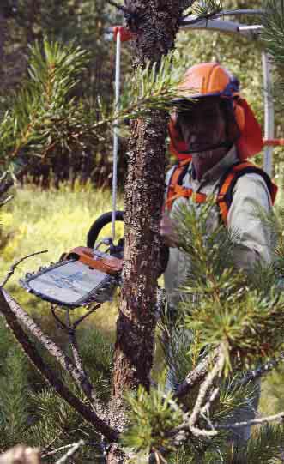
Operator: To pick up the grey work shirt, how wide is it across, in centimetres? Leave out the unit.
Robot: 46
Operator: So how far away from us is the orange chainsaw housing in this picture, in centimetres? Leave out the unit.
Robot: 176
